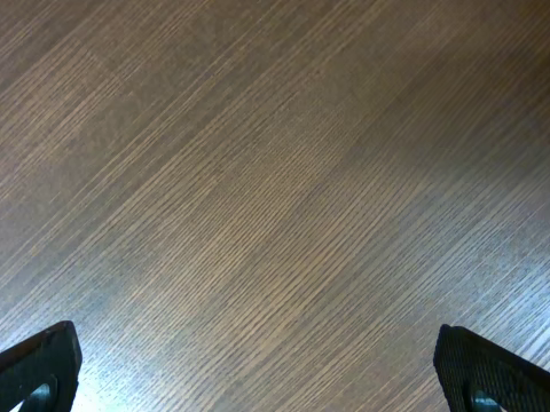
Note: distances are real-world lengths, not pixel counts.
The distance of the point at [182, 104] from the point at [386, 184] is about one hundred fifty-one millimetres.
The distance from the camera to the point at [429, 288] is two hundred forty-eight millimetres.
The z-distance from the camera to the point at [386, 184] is two hundred fifty-one millimetres.
